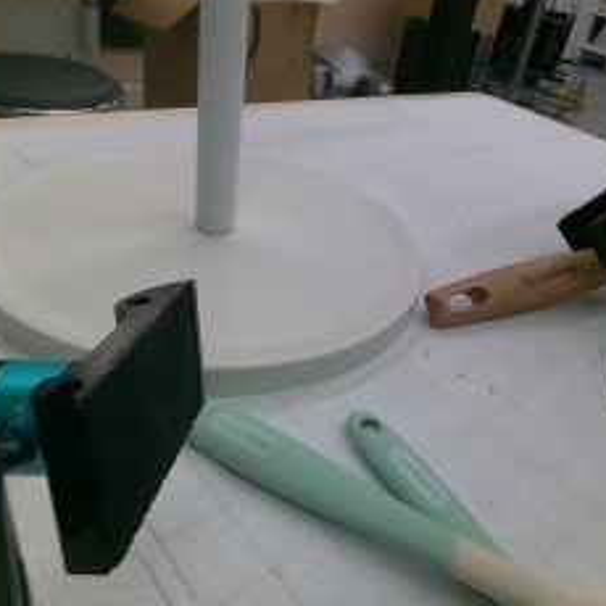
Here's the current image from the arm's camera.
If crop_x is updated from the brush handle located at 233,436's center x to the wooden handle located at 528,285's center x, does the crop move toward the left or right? right
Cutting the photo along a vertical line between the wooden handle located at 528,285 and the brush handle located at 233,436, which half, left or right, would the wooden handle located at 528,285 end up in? right
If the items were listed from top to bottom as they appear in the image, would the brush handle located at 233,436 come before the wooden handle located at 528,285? no
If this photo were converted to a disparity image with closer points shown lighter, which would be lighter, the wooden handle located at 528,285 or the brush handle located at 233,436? the brush handle
